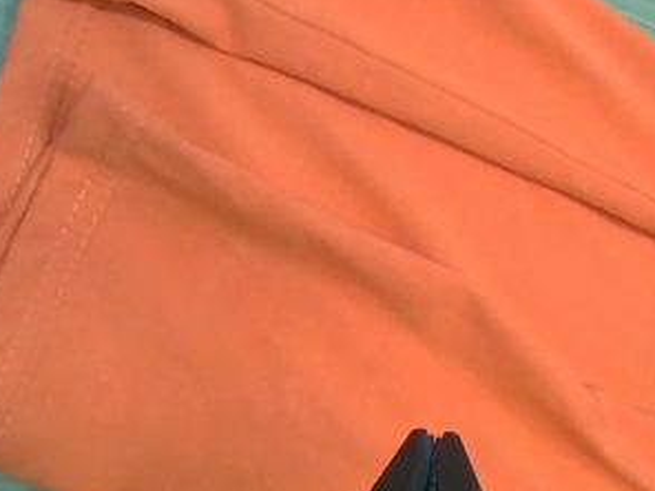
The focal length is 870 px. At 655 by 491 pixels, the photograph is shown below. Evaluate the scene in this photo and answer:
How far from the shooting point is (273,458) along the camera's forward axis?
0.26 m

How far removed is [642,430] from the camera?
12.24 inches

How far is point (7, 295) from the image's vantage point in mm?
241

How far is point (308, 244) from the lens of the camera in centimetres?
27.3

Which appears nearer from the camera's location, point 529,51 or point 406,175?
point 406,175

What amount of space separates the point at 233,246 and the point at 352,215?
42 mm

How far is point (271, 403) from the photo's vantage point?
0.27 metres

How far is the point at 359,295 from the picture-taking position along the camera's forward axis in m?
0.28

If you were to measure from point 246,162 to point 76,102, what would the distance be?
0.05 metres

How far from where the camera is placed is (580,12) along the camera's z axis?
1.084ft

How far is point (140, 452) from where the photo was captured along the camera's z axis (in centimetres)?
25.0

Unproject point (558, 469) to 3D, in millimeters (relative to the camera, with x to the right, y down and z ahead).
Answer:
(81, 79, 291)

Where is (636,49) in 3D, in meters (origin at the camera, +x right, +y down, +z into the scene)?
(0.122, -0.078, 0.338)

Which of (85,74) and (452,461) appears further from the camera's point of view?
(85,74)

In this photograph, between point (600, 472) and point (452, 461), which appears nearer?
point (452, 461)

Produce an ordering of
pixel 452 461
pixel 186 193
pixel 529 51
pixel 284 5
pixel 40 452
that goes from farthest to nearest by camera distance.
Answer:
pixel 529 51, pixel 284 5, pixel 186 193, pixel 40 452, pixel 452 461

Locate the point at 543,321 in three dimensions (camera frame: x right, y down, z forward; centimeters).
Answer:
(7.8, 2.8, 30.8)

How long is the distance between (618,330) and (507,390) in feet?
0.20

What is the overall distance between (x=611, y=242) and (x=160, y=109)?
0.17 m

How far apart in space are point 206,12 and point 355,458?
0.14m

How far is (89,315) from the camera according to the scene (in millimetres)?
251

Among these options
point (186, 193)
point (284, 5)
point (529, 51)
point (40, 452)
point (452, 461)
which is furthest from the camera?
point (529, 51)
